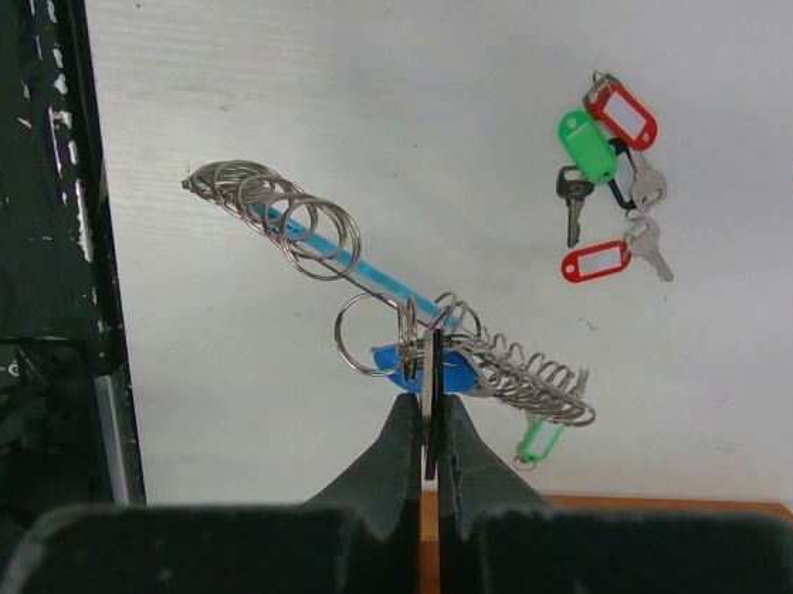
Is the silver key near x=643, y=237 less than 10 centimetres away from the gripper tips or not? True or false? false
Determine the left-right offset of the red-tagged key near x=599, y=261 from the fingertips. 11 centimetres right
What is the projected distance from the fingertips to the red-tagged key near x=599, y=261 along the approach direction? 20 centimetres
